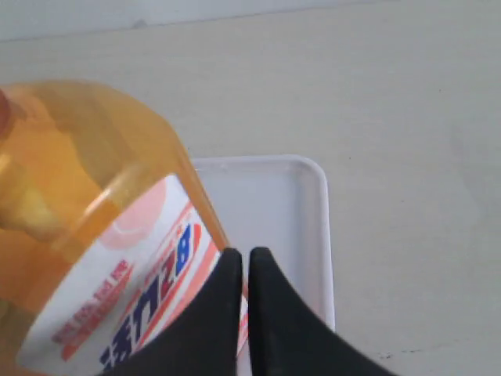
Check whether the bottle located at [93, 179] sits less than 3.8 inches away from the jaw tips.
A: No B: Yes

B

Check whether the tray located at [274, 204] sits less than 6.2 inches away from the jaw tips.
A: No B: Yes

A

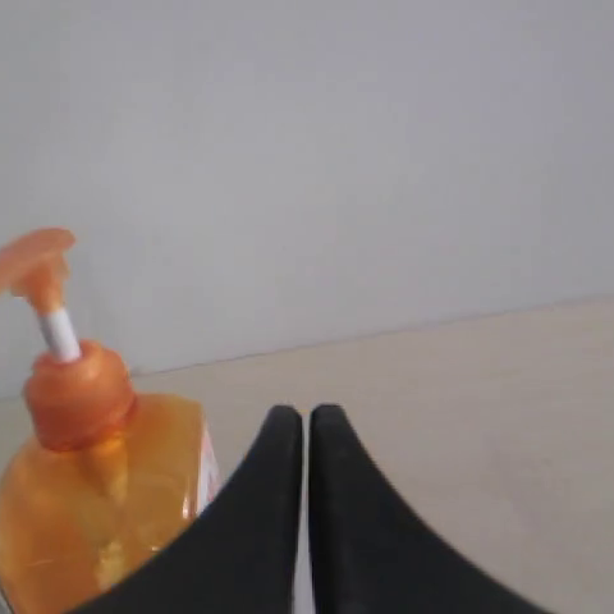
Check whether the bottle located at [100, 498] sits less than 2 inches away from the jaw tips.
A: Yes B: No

B

